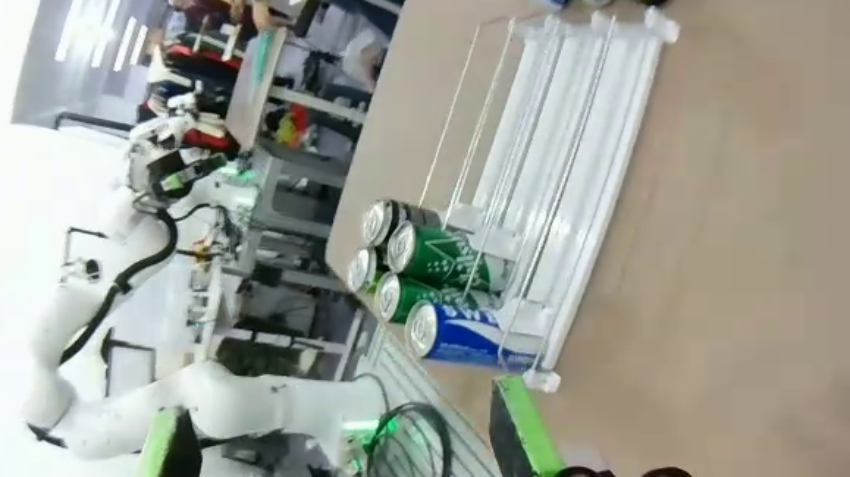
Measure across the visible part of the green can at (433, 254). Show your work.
Actual size ≈ 13.4 cm
Edges: (390, 242), (508, 276)
Size in the image = √((508 − 390)² + (276 − 242)²) = 123 px
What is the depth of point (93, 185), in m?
3.69
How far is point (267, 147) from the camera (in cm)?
276.3
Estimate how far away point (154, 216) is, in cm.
97.0
